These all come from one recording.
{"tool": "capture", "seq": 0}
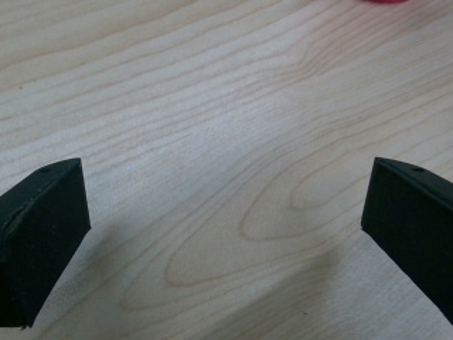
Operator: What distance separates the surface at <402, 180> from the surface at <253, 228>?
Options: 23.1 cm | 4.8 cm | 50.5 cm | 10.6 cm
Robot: 4.8 cm
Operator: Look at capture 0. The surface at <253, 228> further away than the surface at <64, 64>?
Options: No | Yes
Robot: No
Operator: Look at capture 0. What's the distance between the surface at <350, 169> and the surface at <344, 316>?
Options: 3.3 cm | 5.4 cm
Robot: 5.4 cm
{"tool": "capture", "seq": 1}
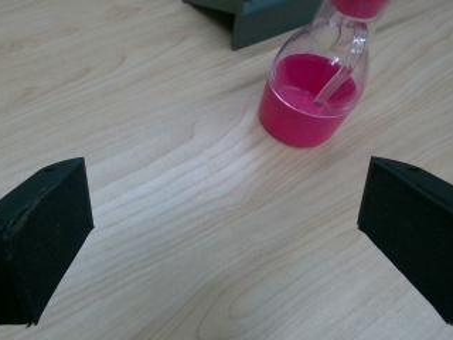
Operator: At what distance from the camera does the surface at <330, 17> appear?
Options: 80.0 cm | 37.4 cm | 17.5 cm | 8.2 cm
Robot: 17.5 cm
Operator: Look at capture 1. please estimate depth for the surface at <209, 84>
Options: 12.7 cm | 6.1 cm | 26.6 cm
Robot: 26.6 cm
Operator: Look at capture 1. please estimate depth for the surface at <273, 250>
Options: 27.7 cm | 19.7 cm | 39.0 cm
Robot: 19.7 cm
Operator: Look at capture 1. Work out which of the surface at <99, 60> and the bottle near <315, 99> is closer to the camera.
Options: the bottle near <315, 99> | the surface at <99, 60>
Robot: the bottle near <315, 99>
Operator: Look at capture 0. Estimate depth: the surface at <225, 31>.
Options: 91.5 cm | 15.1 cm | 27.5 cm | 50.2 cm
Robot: 15.1 cm
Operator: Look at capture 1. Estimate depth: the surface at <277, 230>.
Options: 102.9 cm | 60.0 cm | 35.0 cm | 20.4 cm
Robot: 20.4 cm
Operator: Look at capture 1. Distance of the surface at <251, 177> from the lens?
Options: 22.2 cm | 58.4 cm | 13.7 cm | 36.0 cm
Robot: 22.2 cm
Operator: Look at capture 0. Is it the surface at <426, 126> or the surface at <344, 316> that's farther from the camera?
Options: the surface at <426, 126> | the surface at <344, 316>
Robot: the surface at <426, 126>
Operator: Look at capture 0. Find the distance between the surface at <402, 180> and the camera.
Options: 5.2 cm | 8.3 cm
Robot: 8.3 cm
